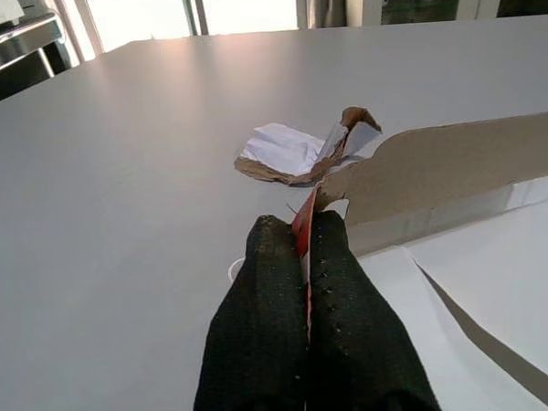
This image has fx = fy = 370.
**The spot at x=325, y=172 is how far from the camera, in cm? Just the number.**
22.5

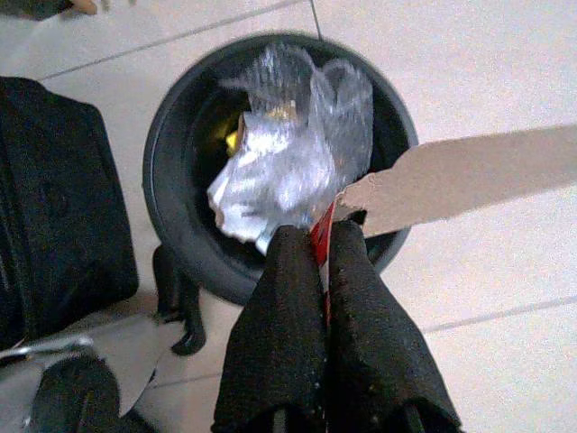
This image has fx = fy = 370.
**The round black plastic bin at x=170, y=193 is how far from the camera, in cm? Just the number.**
37.6

